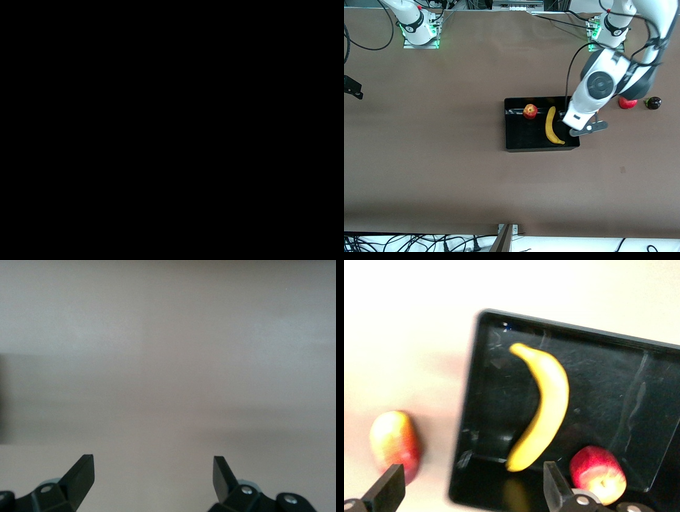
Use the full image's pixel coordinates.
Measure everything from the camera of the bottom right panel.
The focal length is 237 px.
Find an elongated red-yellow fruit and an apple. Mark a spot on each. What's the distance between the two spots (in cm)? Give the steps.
Elongated red-yellow fruit: at (396, 439), depth ≈ 35.6 cm
Apple: at (598, 473), depth ≈ 33.4 cm
Gap in the image plane ≈ 30.0 cm
Depth gap = 35.6 - 33.4 = 2.2 cm
Total distance = √(gap in the image plane² + depth gap²) = √(30.0² + 2.2²) = 30.1 cm
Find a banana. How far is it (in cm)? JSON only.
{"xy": [544, 406], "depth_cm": 32.8}
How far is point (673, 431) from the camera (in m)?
0.357
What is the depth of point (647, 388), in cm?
34.3
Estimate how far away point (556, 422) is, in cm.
32.7
